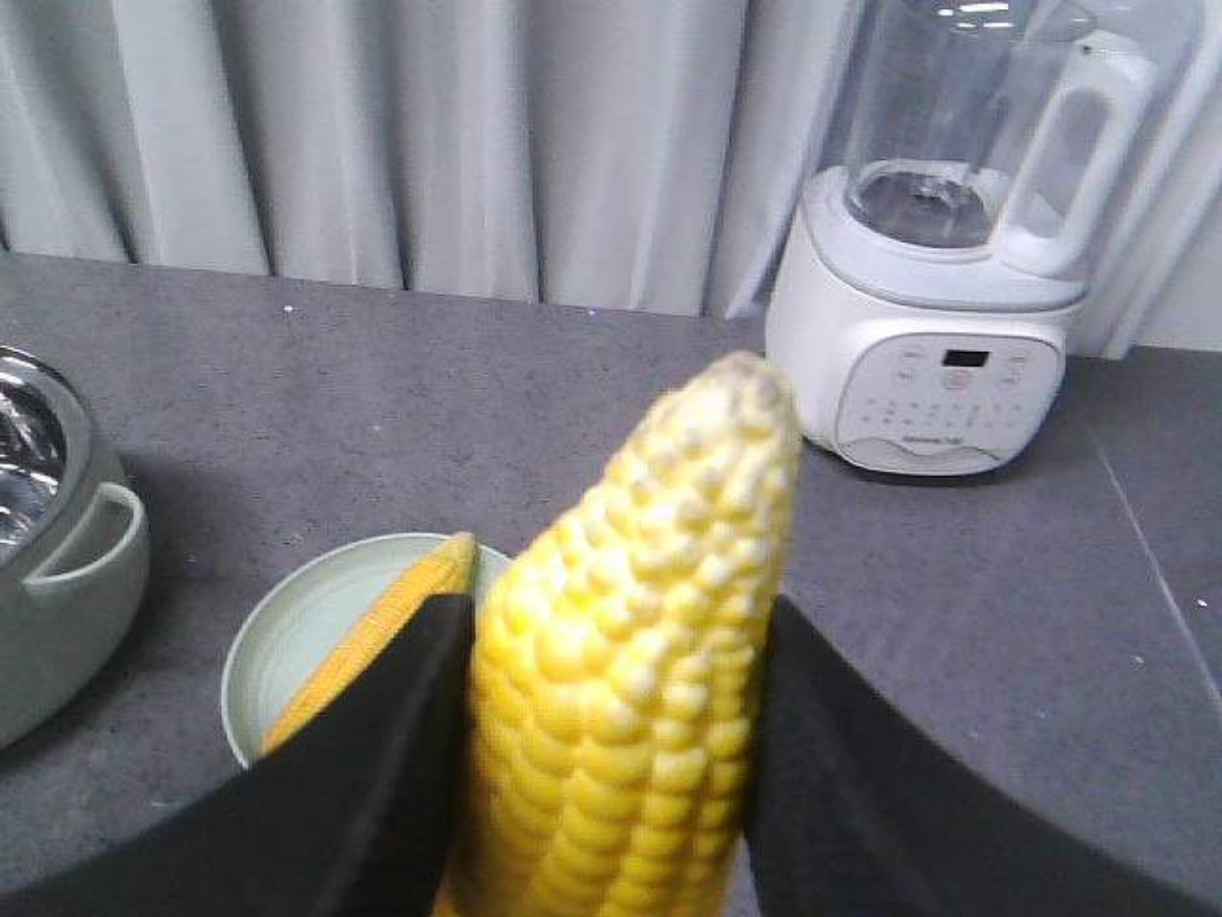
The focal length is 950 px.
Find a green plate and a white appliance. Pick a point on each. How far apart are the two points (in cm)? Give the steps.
Green plate: pixel (319, 600), depth ~ 61.1 cm
White appliance: pixel (990, 123), depth ~ 67.7 cm
Gap in the image plane ~ 55.9 cm
Depth gap = 67.7 - 61.1 = 6.6 cm
Straight-line distance = sqrt(gap in the image plane**2 + depth gap**2) = sqrt(55.9**2 + 6.6**2) = 56.3 cm
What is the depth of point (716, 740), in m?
0.101
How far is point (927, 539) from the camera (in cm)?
69.7
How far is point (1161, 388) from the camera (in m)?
0.847
